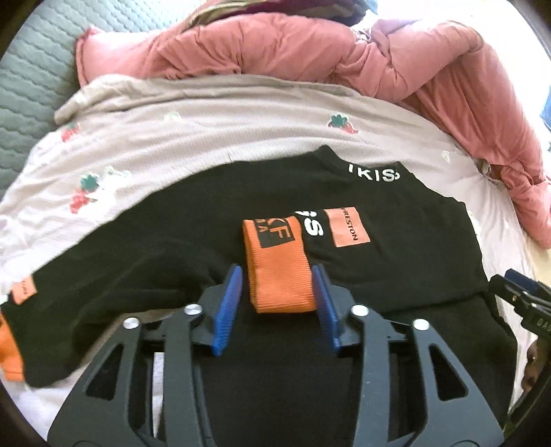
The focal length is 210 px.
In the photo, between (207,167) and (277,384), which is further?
(207,167)

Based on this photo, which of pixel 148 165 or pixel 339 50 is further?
pixel 339 50

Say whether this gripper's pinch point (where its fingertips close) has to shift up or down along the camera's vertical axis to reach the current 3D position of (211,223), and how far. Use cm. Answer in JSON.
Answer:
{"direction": "up", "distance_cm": 3.1}

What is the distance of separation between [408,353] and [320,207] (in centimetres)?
17.8

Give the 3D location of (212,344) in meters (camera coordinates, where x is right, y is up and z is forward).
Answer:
(-0.022, -0.044, 0.063)

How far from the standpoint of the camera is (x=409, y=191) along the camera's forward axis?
0.263 meters

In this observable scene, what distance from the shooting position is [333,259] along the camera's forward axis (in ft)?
0.601

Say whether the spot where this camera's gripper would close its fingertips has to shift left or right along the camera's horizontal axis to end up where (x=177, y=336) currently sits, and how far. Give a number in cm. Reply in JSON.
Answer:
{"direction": "left", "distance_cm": 3.4}

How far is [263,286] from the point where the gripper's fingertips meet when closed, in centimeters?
3.0

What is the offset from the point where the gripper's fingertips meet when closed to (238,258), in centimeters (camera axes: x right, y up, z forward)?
(-3.0, 0.2, 4.4)

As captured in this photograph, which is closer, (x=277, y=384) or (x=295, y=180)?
(x=277, y=384)

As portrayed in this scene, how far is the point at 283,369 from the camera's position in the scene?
119mm

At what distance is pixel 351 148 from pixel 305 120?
98 mm

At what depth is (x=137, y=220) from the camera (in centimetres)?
18.2

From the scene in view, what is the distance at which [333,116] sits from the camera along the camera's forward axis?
1.183ft

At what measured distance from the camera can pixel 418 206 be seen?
246 mm

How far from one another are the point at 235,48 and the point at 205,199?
34.4 centimetres

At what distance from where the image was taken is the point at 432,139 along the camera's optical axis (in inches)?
15.28

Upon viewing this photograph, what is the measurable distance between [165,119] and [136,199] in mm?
192

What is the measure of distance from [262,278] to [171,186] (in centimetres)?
14.4

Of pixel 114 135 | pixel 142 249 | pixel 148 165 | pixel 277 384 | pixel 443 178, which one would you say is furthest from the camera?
pixel 443 178

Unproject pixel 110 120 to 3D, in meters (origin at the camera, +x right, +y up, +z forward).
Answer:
(-0.336, 0.203, 0.299)

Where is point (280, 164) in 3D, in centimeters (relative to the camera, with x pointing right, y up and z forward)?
(0.6, 6.7, 25.4)

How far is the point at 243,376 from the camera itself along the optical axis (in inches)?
4.41

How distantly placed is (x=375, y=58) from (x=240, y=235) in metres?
0.480

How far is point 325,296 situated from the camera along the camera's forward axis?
8.9 cm

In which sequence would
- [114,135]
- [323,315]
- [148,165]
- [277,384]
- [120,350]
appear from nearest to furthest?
[120,350]
[323,315]
[277,384]
[148,165]
[114,135]
